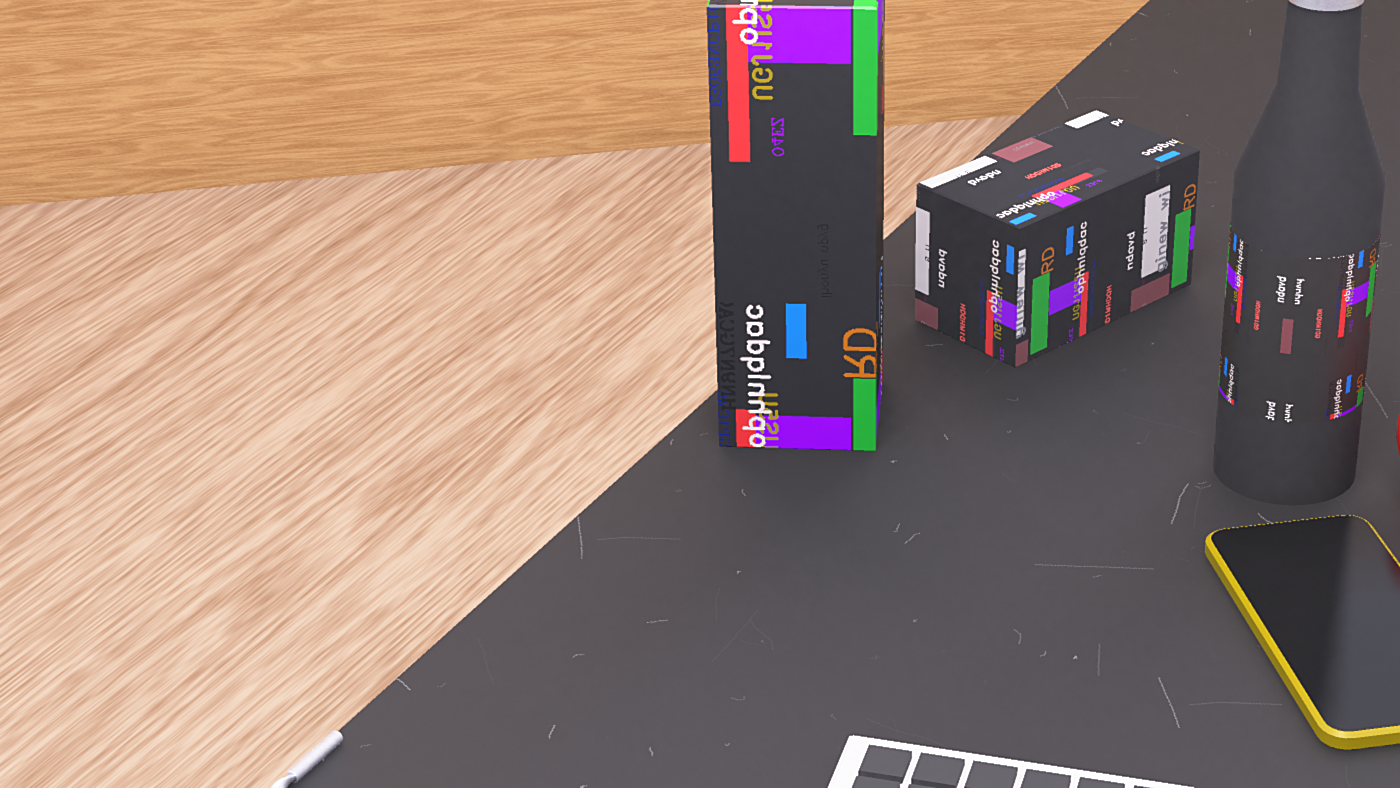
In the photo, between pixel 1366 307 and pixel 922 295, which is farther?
pixel 922 295

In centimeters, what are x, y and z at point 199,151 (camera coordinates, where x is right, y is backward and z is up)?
(-64.5, -352.4, 31.2)

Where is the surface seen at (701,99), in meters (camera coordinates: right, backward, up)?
(0.002, -3.599, 0.388)

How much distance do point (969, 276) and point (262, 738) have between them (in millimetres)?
1389

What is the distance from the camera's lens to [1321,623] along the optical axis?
105.3 centimetres

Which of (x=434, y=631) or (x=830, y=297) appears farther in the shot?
(x=434, y=631)

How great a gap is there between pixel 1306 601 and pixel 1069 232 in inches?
9.69

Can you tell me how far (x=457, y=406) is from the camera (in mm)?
3023

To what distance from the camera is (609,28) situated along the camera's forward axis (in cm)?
353.1

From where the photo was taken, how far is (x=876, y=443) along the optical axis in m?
1.200

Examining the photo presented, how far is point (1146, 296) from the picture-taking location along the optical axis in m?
1.303

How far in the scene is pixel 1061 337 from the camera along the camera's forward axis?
1.270 metres

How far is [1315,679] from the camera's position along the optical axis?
102.1cm

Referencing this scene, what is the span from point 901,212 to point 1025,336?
2186mm

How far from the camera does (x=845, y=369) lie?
1175mm

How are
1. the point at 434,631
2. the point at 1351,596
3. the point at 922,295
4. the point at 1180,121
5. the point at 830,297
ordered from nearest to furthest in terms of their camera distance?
the point at 1351,596
the point at 830,297
the point at 922,295
the point at 1180,121
the point at 434,631

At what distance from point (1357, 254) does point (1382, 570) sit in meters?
0.126
